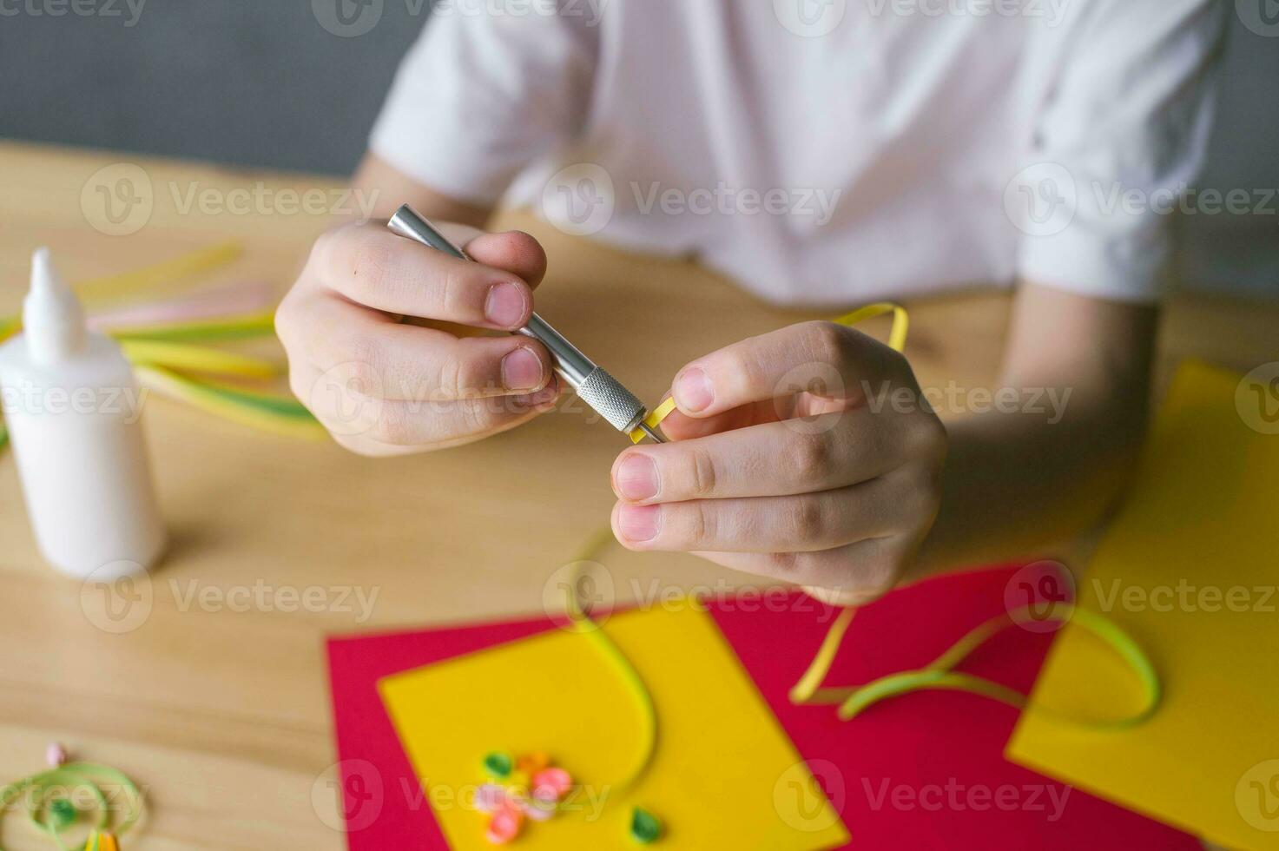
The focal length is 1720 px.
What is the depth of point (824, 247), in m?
0.71
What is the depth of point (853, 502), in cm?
45.9
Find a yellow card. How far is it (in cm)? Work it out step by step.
Location: (602, 729)
Opposite edges: (383, 699), (816, 783)
Size in the image = √((816 - 383)² + (783 - 699)²) = 441 px
True size ≈ 12.9 cm
Distance = focal length × true size / size in the image = 1720 × 12.9 / 441 = 50.3 cm
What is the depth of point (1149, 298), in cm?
60.6
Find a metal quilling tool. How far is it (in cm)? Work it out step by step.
Location: (553, 342)
Opposite edges: (399, 208), (662, 442)
Size in the image = √((662 - 399)² + (442 - 208)²) = 352 px
True size ≈ 9.2 cm
Distance = focal length × true size / size in the image = 1720 × 9.2 / 352 = 45.0 cm
